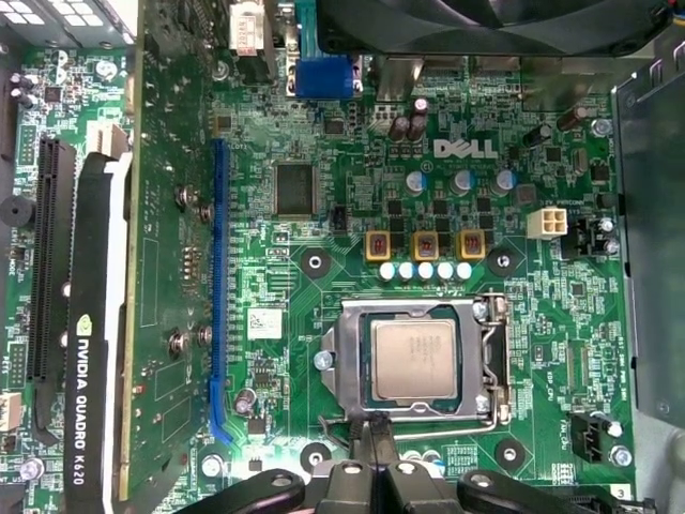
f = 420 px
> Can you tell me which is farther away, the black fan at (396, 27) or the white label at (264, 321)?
the white label
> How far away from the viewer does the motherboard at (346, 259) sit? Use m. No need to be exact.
~0.17 m
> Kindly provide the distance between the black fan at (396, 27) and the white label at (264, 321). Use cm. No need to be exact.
~11 cm
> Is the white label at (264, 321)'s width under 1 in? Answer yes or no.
yes
